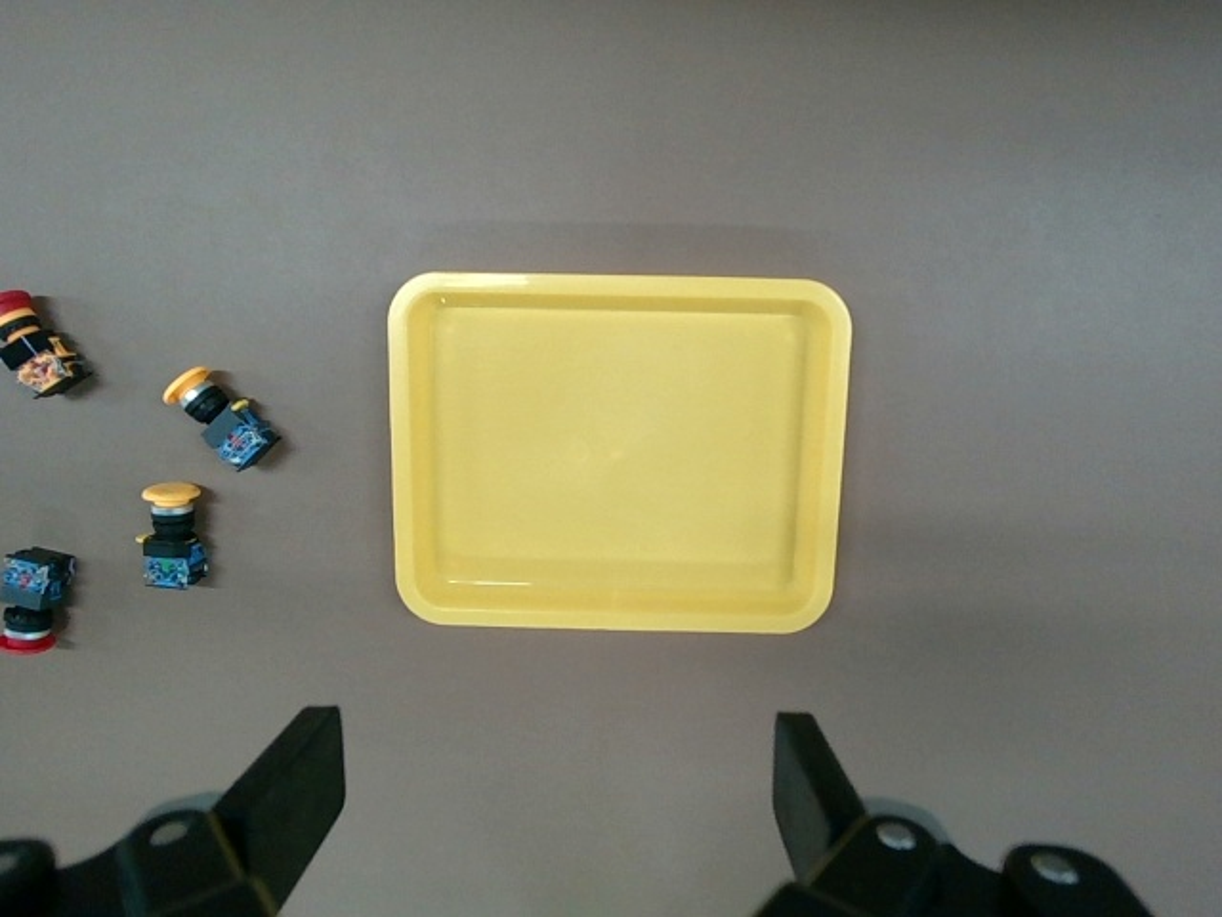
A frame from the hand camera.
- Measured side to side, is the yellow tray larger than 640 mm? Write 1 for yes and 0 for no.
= 0
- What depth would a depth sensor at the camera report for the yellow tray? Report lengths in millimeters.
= 548
